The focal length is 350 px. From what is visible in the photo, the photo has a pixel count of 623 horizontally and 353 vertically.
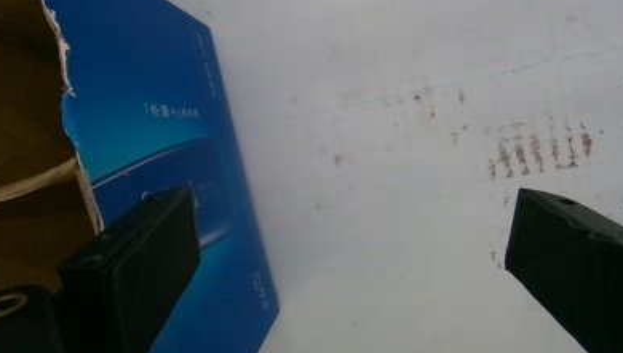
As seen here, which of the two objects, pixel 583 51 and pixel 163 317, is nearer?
pixel 163 317

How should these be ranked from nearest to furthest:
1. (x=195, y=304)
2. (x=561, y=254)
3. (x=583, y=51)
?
(x=561, y=254) < (x=195, y=304) < (x=583, y=51)

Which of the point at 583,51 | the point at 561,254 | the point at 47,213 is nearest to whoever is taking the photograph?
the point at 561,254

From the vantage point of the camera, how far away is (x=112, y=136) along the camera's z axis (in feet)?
0.486

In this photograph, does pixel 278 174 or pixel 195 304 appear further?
pixel 278 174

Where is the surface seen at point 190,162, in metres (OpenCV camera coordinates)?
(-0.072, -0.009, 0.208)

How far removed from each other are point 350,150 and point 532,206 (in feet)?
0.636

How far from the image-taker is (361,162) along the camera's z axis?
27.4cm

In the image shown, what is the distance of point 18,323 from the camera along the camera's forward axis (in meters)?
0.049

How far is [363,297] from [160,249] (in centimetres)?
24.8

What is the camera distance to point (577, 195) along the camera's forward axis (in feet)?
0.830

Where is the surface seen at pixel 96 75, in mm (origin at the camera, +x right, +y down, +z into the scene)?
(-90, -42, 146)

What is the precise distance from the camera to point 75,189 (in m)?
0.237

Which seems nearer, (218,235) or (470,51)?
(218,235)

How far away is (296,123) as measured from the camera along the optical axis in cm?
27.8

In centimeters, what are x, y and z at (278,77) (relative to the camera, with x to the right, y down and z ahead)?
(-2.6, -7.8, 27.4)

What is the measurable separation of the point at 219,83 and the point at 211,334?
179 millimetres

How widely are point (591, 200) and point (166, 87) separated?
30.3 centimetres

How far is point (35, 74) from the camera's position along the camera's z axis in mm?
227

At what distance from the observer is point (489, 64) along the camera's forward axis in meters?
0.248

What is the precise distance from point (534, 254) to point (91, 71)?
0.170m

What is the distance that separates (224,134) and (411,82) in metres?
0.146

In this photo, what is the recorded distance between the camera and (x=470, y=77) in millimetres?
251
